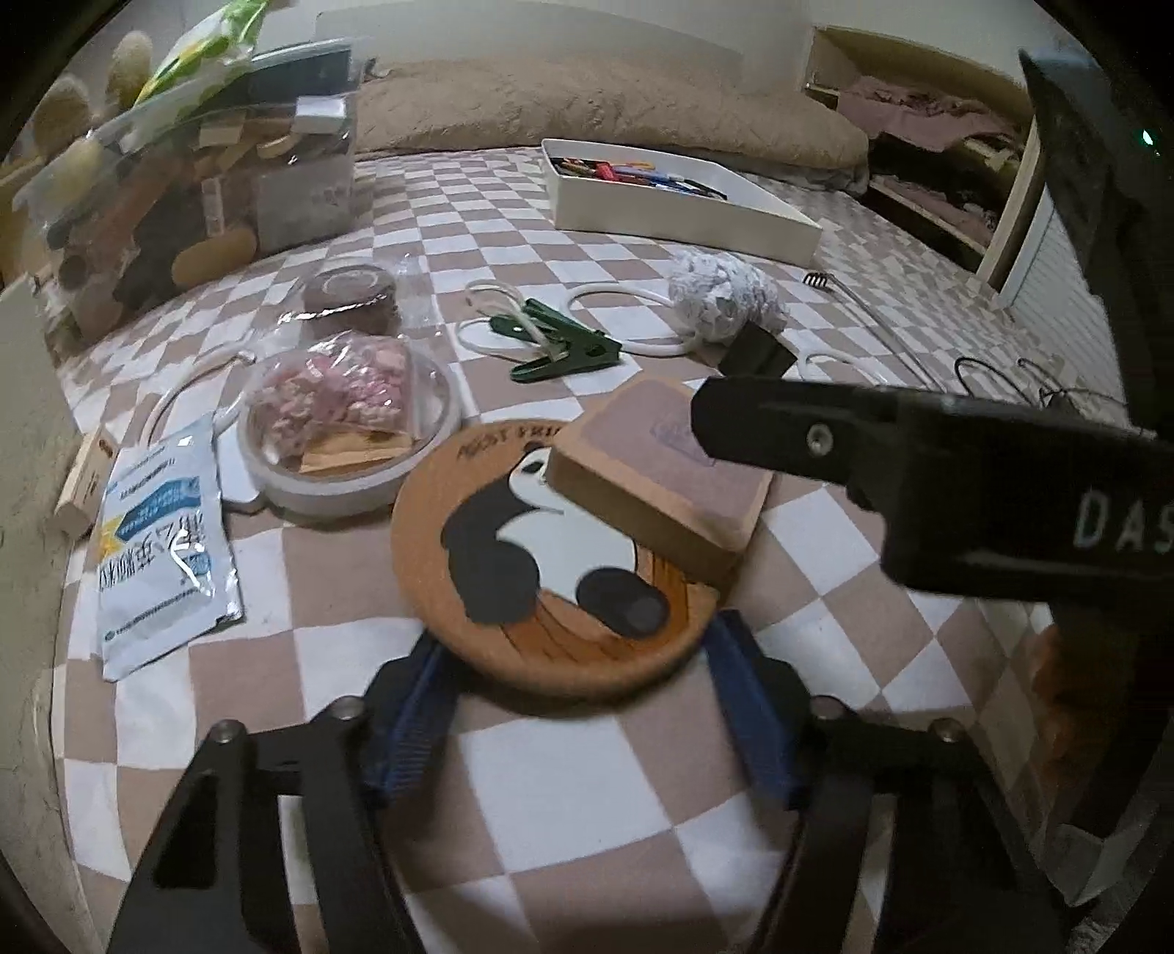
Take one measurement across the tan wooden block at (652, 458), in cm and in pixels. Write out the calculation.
Physical size ≈ 6.1 cm
Edges: (584, 416), (756, 524)
Apparent size = sqrt((756 - 584)^2 + (524 - 416)^2) = 203 px
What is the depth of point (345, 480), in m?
0.129
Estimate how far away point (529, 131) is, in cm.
61.5
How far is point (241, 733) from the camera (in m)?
0.061
